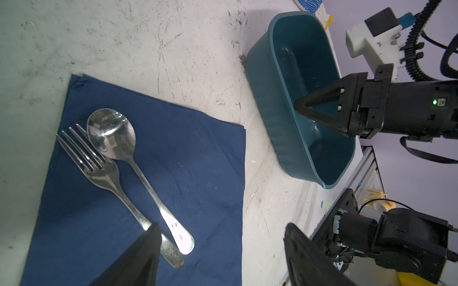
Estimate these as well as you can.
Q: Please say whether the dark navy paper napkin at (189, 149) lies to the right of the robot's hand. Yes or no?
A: No.
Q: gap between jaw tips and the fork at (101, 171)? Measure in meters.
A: That's about 0.129 meters.
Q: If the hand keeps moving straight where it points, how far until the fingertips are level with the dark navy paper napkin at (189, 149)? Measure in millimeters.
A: 108 millimeters ahead.
